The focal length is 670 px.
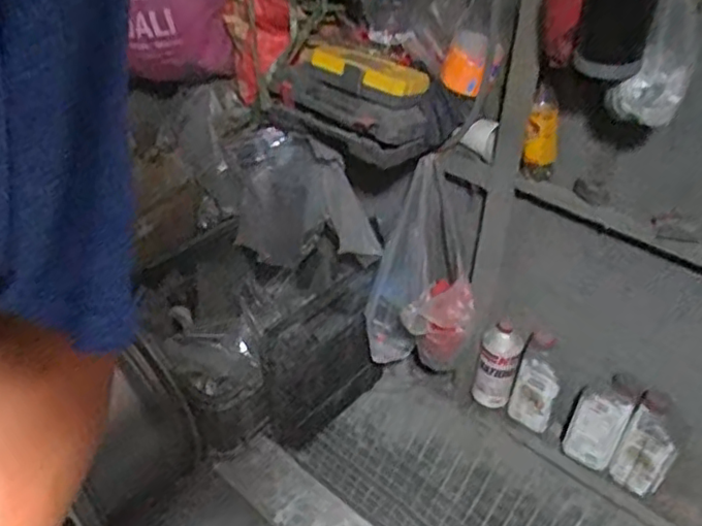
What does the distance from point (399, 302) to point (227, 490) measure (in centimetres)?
48.3

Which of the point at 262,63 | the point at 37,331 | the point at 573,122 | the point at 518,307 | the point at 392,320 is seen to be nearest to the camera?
the point at 37,331

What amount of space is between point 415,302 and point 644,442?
1.593ft

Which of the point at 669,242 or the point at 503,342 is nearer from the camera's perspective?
the point at 669,242

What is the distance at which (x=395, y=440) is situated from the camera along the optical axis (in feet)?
4.56

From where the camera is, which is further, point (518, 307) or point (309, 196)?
point (518, 307)

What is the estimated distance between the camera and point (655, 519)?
1226mm

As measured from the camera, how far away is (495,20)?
39.96 inches

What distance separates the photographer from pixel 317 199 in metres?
1.30

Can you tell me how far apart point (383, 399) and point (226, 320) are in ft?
1.24

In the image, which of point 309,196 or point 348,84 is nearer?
point 348,84

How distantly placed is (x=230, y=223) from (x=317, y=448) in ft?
1.64

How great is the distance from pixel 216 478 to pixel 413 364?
1.641ft

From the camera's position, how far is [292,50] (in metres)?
1.16

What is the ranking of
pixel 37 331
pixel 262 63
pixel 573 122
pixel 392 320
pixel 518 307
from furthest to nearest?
pixel 518 307 > pixel 392 320 > pixel 262 63 > pixel 573 122 > pixel 37 331

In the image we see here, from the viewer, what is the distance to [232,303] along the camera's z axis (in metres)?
1.42

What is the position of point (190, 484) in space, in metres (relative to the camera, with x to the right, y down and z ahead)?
(-0.300, 0.414, 1.253)

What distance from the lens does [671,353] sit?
1.24 m

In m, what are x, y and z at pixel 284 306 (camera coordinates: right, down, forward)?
(-0.147, 0.097, 1.478)

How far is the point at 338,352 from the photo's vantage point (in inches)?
54.48

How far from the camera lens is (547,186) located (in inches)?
45.01

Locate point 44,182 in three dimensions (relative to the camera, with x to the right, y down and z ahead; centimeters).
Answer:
(-10.7, -2.8, 23.4)

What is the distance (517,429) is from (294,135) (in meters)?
0.76
